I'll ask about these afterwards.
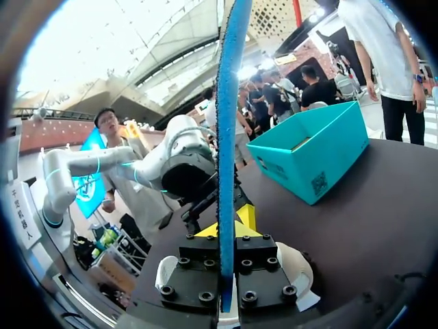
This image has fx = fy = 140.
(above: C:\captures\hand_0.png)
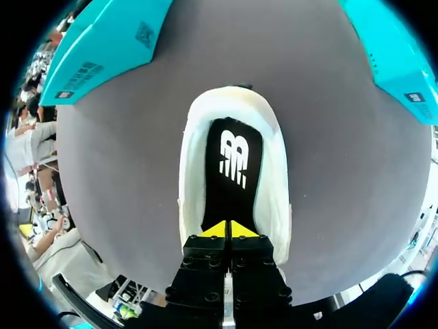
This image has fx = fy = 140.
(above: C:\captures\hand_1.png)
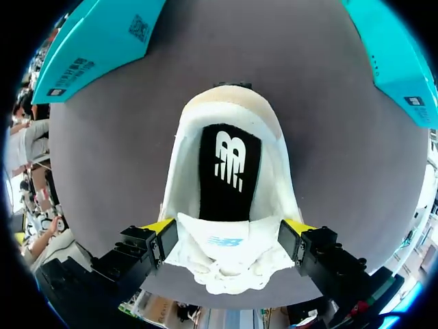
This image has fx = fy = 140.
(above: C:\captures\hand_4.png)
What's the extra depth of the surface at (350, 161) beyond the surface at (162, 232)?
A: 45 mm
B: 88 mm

B

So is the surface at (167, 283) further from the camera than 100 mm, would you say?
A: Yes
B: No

A

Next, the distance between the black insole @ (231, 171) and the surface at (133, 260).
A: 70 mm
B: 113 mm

B

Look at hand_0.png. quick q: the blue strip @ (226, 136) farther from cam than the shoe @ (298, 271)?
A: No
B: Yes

A

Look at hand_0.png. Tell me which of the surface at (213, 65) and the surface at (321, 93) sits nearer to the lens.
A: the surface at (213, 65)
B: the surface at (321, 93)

B

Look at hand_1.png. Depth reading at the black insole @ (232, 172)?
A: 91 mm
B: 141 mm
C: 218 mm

B

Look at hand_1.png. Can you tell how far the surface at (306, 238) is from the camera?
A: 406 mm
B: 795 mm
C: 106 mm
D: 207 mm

D

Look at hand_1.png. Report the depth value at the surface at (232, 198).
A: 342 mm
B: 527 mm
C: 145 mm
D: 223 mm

C

